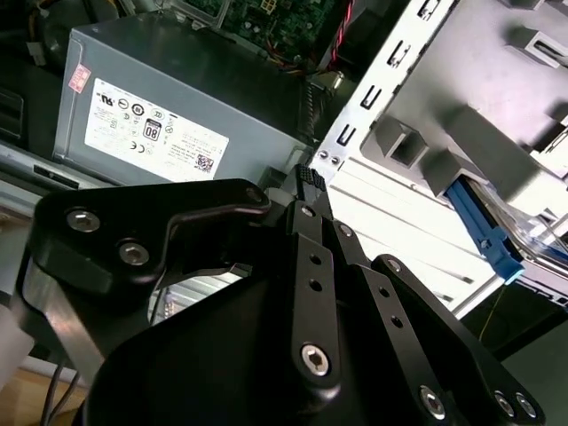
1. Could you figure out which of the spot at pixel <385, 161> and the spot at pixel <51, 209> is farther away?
The spot at pixel <385, 161>.
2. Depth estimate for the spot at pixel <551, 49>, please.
Roughly 28.2 centimetres.
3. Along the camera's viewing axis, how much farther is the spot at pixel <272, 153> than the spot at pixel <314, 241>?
Roughly 10.2 centimetres.
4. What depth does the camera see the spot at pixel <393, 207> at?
Roughly 40.8 centimetres.
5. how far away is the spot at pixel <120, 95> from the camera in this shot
Roughly 19.1 centimetres.
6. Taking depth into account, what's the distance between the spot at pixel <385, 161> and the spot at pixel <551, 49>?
Roughly 16.1 centimetres.
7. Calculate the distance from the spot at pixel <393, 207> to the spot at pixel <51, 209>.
Roughly 38.0 centimetres.
